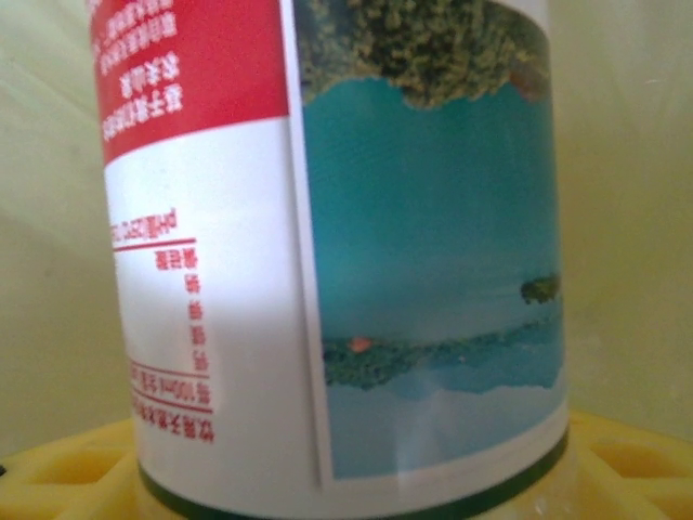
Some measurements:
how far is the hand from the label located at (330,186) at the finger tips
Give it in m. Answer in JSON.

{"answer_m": 0.060}

